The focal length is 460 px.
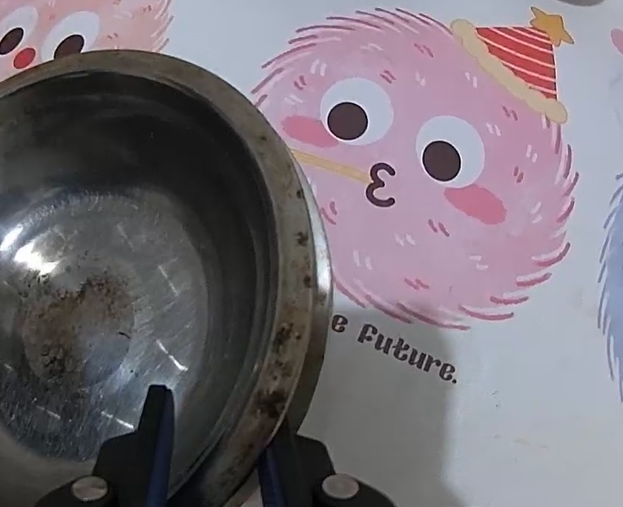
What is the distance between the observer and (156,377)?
15.1 cm

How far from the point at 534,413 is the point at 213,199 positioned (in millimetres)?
165

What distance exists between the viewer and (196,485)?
93 mm

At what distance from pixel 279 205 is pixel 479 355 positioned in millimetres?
117

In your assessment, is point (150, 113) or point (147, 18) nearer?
point (150, 113)

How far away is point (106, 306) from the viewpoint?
161 millimetres

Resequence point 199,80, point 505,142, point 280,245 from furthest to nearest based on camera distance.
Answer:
point 505,142, point 199,80, point 280,245

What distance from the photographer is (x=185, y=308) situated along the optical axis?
0.521 feet

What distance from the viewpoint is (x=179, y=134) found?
0.151m

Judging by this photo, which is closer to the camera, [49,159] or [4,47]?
[49,159]

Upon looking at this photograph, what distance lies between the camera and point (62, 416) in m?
0.146

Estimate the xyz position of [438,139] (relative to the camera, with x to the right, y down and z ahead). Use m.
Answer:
(0.061, -0.053, 0.205)

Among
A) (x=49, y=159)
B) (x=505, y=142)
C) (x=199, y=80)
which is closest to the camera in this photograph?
(x=199, y=80)

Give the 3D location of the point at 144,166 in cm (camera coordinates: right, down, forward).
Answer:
(-6.2, -3.4, 16.2)

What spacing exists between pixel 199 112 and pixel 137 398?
103 mm

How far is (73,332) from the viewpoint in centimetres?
15.7

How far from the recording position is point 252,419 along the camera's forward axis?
9.9 cm

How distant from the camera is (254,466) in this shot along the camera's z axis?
0.096 metres

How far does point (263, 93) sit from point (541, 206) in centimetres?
14.3

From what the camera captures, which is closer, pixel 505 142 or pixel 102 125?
pixel 102 125

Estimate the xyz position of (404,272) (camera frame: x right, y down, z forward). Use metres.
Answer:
(0.040, 0.007, 0.192)

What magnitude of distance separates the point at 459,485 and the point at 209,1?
0.891 feet

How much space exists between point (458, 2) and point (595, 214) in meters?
0.134
